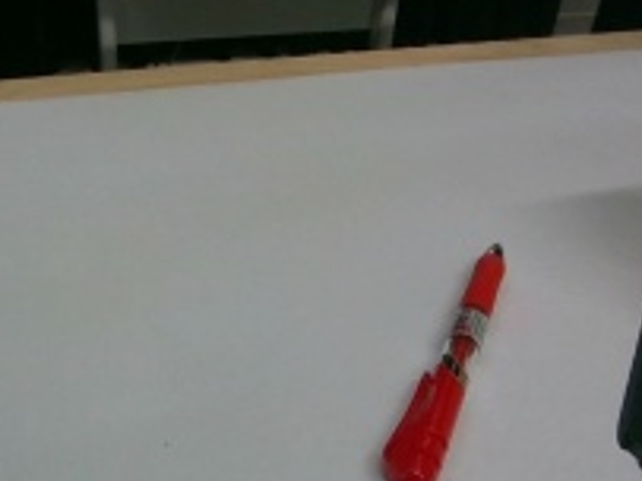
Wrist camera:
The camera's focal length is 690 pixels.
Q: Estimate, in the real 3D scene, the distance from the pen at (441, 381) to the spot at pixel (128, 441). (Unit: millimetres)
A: 99 millimetres
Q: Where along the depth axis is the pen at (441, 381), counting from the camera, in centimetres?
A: 22.1 centimetres
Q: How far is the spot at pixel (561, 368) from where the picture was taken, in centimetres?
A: 24.9 centimetres
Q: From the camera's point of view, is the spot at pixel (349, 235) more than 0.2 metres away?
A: yes
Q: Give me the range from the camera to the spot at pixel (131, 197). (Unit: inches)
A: 12.6 inches
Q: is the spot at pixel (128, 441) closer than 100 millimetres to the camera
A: no
